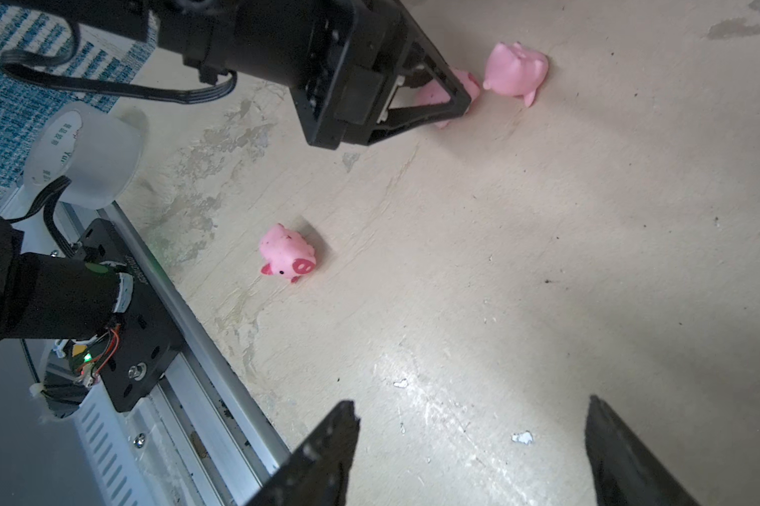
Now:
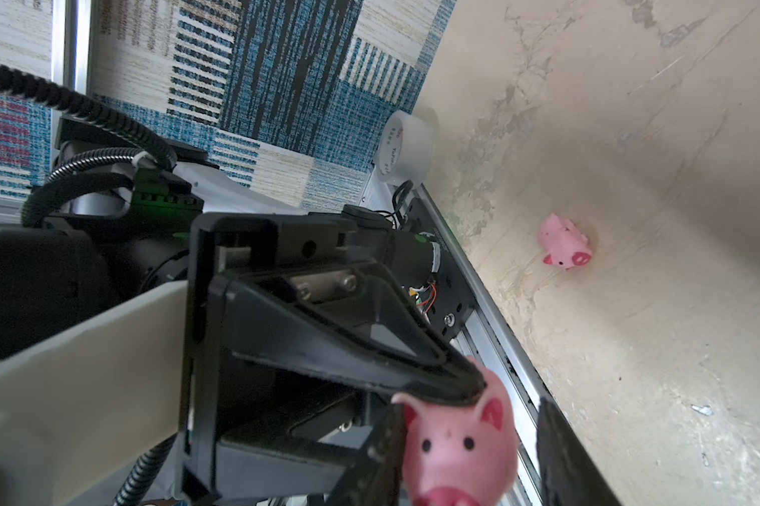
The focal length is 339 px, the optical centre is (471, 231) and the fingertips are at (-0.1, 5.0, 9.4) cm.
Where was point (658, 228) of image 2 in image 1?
[373, 234]
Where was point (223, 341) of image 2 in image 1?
out of view
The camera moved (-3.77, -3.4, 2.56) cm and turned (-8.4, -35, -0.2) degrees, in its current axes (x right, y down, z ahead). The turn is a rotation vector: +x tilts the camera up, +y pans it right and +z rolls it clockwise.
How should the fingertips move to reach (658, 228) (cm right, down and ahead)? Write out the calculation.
Match in image 1: (373, 234)
Lens distortion: small
Without the rotation = (373, 234) rotated by (8.4, 35, 0.2) degrees = (587, 182)
Disparity in x = 587 − 658 = -71 px
Pixels from centre = 587 − 471 = 116 px
Depth = (focal length × move right − pixels from centre × move ahead) ÷ disparity = (339 × (-3.77) − 116 × 2.56) ÷ (-71) = (-1278.03 − 296.96) ÷ (-71) = -1574.99 ÷ (-71) = 22.2 cm
Right of the camera = (x − centre x) × depth ÷ focal length = (658 − 471) × 22.2 ÷ 339 = 12.2 cm
Down from the camera = (y − centre y) × depth ÷ focal length = (228 − 231) × 22.2 ÷ 339 = -0.2 cm
From the fingertips = (right, down, depth) − fingertips = (12.2, -0.2, 22.2) − (-0.1, 5.0, 9.4) = (12.3, -5.2, 12.8) cm
Would the fingertips close on that exact spot? no
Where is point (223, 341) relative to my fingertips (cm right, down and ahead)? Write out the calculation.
Match in image 1: out of view, so can't triangulate
Depth by eye ≈ 10.9 cm
Right of the camera ≈ -8.0 cm
Down from the camera ≈ 3.3 cm
From the fingertips = (right, down, depth) − fingertips = (-8.0, 3.3, 10.9) − (-0.1, 5.0, 9.4) = (-7.9, -1.7, 1.5) cm
Would the fingertips close on that exact spot? no
